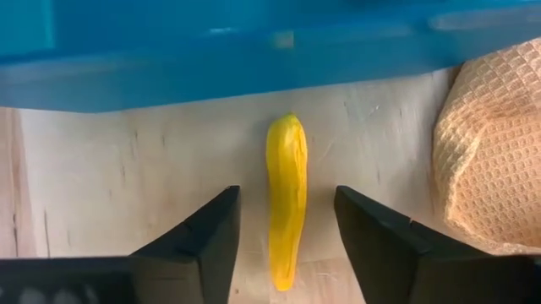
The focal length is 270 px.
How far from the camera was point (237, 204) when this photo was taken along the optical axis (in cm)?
9.7

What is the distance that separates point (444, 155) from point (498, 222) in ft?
0.101

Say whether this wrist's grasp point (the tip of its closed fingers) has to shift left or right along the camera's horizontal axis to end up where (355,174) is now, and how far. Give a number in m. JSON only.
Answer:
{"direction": "right", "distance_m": 0.023}

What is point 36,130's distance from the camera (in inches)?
4.16

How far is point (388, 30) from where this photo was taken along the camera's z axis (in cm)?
6.0

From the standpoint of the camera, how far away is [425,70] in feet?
0.339

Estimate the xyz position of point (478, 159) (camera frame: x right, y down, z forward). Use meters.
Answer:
(0.081, 0.003, 0.105)

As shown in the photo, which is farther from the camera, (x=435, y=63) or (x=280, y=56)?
(x=435, y=63)

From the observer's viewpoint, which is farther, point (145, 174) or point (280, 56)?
point (145, 174)

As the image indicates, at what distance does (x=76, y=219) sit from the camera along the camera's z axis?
0.345 ft

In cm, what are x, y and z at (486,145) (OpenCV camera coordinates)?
(8.4, -0.2, 10.5)

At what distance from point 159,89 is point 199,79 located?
15 millimetres

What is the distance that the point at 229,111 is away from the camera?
10.7 cm

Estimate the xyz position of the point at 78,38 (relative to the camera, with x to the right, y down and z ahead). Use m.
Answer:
(-0.076, -0.045, 0.108)

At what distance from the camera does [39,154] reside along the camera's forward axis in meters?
0.105

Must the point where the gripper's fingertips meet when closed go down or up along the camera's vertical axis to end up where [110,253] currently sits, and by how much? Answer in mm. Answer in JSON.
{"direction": "down", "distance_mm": 21}

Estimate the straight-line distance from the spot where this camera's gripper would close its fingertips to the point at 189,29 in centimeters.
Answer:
8.0

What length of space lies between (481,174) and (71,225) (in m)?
0.158

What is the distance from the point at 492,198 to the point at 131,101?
13.6cm

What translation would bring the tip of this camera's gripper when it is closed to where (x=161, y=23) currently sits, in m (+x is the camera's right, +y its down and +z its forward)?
(-0.054, -0.070, 0.001)

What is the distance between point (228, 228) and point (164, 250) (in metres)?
0.025

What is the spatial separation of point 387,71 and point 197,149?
76 millimetres

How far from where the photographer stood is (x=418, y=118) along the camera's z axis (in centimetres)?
10.9

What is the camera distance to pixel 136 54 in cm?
5.7
